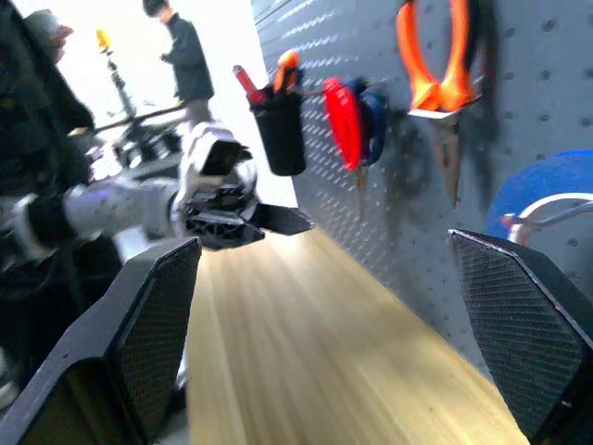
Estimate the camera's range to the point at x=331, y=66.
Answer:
43.3cm.
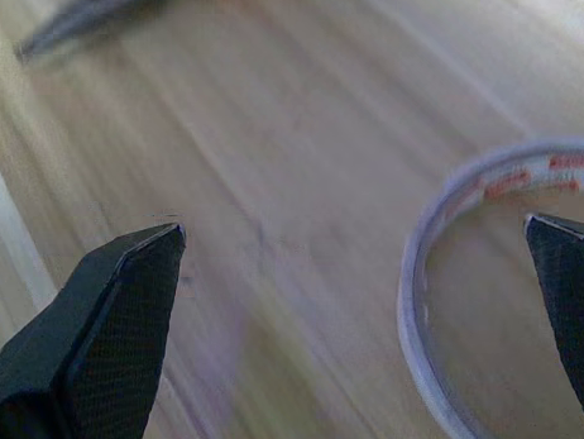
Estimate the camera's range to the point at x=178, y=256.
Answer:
10.4cm.
